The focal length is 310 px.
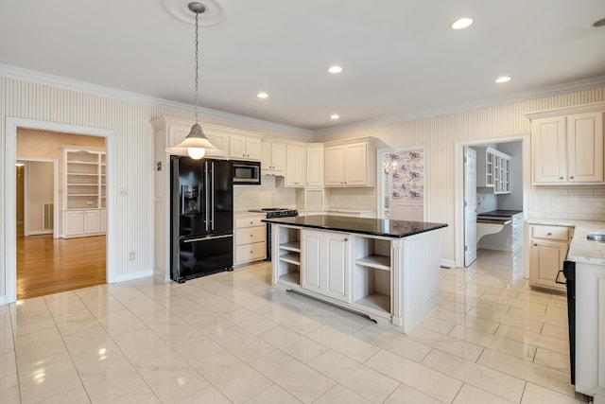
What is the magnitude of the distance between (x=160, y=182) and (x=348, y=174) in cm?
340

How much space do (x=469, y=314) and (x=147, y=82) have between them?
15.2 ft

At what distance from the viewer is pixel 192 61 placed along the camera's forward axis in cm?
338

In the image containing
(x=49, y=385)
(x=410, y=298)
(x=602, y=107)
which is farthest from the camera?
(x=602, y=107)

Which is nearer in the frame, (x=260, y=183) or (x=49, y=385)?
(x=49, y=385)

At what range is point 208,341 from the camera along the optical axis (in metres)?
2.67

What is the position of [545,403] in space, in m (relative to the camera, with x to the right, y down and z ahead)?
(1.46, 1.20, 1.87)

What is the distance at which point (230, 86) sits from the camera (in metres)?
4.16

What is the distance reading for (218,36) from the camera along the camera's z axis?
9.23 feet

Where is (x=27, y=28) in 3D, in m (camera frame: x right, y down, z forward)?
(-2.36, -1.49, 2.69)

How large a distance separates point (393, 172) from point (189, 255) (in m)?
5.57

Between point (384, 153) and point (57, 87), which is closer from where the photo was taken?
point (57, 87)

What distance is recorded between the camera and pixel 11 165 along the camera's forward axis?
361 centimetres

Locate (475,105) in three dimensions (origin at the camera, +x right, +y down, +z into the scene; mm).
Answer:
(2647, -1480, 4797)

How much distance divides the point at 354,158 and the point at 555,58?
130 inches

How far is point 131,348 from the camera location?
254cm

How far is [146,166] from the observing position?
463 cm

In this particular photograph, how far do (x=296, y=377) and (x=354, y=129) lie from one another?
5183 millimetres

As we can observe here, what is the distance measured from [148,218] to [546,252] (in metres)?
5.40

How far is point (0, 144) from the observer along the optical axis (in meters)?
3.53

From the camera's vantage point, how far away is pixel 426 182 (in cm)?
540

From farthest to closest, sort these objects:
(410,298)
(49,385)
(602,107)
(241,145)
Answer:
(241,145) > (602,107) > (410,298) > (49,385)
